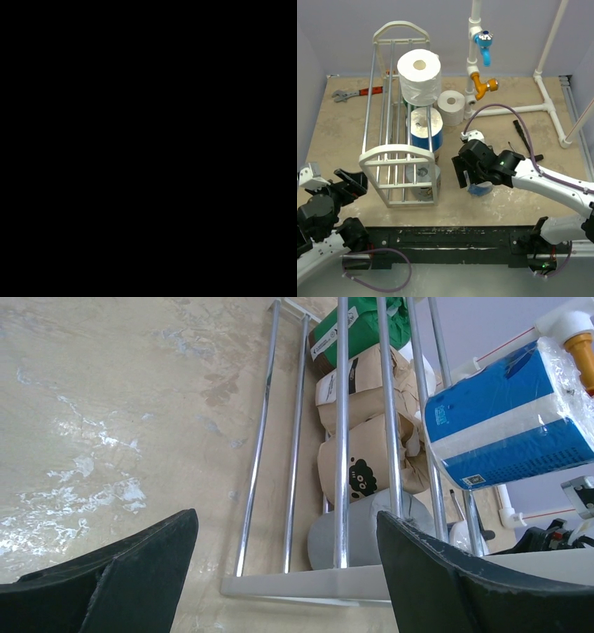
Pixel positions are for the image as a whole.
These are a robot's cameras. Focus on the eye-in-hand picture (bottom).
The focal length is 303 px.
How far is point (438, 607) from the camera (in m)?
0.081
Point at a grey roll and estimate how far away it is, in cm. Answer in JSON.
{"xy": [360, 538], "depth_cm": 31.5}
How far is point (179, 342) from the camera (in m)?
0.393
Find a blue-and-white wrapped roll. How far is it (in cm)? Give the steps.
Position in the image: (504, 423)
Edges: (495, 361), (525, 478)
Span in the image = √((525 − 495)² + (478 − 361)²) = 121 px
Real span ≈ 10.2 cm
Distance from the camera = focal length × real span ÷ span in the image = 303 × 10.2 ÷ 121 = 25.5 cm
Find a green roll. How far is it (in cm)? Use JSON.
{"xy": [360, 326], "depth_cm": 41.0}
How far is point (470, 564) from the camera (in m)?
0.081
